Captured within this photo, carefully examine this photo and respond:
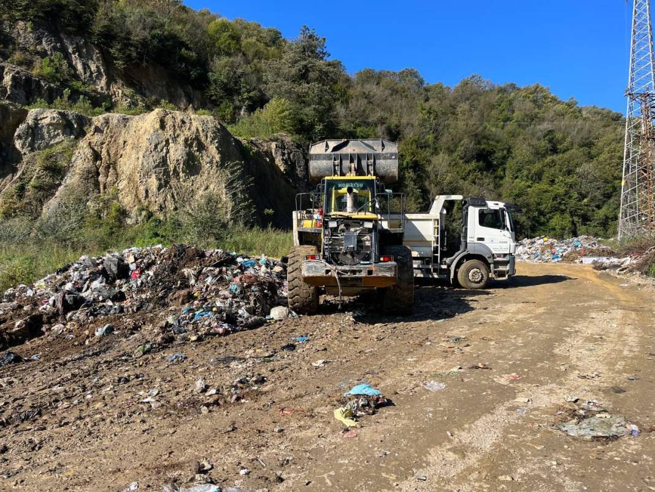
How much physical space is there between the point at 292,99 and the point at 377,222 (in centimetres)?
2245

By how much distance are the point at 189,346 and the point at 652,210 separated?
87.6 ft

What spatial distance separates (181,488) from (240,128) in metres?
23.7

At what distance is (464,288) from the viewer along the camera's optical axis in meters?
11.6

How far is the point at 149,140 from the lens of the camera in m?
16.8

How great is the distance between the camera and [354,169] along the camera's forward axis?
32.5ft

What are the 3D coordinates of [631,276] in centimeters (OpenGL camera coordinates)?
(1015, -102, -1409)

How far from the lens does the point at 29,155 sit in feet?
54.1

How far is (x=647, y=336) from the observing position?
651cm

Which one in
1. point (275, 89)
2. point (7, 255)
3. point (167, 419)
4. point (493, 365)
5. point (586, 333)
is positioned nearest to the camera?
point (167, 419)

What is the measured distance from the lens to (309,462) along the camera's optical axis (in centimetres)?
308

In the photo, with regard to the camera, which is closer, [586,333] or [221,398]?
[221,398]

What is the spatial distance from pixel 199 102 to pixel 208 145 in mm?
9853

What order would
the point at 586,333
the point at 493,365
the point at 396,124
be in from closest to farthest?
the point at 493,365 → the point at 586,333 → the point at 396,124

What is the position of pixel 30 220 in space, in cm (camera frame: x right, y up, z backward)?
(-1047, 89, -1489)

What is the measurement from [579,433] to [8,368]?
22.5 feet

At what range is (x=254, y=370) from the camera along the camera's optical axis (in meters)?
5.07

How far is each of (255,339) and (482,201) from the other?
7.75m

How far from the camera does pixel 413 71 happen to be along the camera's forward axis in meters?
57.0

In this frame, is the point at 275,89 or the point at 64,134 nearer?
the point at 64,134

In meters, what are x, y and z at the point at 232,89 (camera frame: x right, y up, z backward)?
(-6.05, 9.94, -26.92)

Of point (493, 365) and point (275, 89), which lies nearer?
point (493, 365)

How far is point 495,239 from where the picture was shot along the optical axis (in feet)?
37.3
